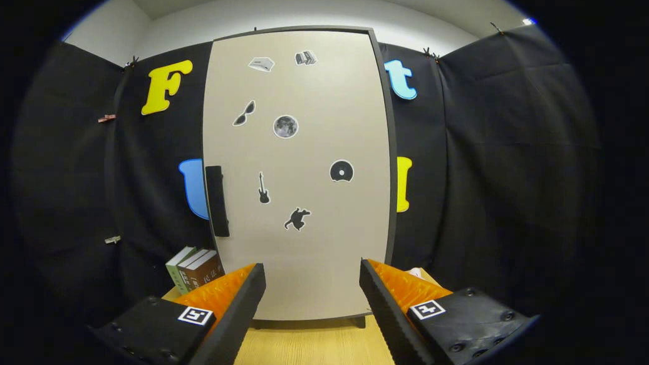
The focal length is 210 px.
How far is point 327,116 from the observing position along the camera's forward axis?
341mm

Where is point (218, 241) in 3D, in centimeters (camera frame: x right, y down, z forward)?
(-19.6, 12.8, 33.5)

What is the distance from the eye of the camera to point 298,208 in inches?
13.70

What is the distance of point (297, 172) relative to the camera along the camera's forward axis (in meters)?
0.343

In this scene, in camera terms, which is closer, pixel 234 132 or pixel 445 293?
pixel 445 293

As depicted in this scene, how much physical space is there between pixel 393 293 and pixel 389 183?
290 millimetres

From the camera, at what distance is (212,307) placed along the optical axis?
75 mm

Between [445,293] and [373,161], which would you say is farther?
[373,161]

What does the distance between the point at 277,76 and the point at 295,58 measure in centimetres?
5.8

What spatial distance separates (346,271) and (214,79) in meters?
0.503

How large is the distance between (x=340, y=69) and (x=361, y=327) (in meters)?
0.705

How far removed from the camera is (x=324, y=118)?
13.42 inches

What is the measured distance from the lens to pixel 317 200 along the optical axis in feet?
1.151

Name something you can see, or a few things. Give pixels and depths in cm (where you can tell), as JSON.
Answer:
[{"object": "tall beige cabinet", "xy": [304, 196], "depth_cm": 34.8}, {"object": "wooden table", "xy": [304, 359]}, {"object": "black vertical handle", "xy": [217, 201], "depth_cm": 32.1}]

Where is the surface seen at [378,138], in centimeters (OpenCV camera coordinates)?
(9.7, -9.0, 35.4)

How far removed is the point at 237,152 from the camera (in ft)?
1.073

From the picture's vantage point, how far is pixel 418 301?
8.1 cm
